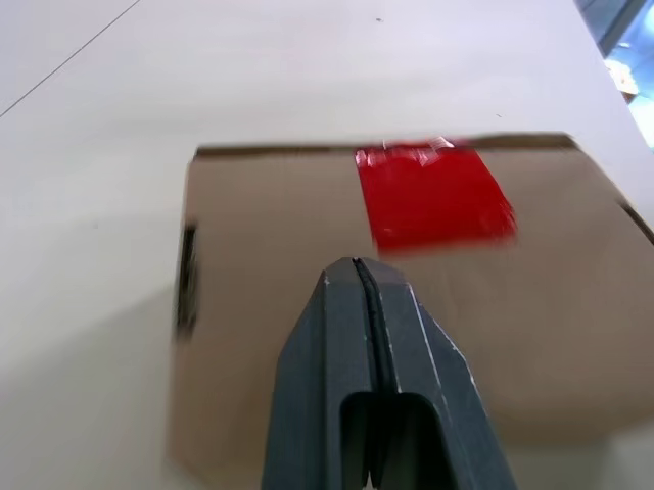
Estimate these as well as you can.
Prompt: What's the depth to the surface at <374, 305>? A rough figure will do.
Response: 7 cm

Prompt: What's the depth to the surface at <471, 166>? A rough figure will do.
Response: 13 cm

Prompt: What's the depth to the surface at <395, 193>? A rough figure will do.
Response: 12 cm

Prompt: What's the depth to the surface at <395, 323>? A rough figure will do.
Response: 7 cm

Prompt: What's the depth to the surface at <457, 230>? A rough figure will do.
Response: 11 cm

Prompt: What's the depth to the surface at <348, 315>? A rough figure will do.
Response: 7 cm

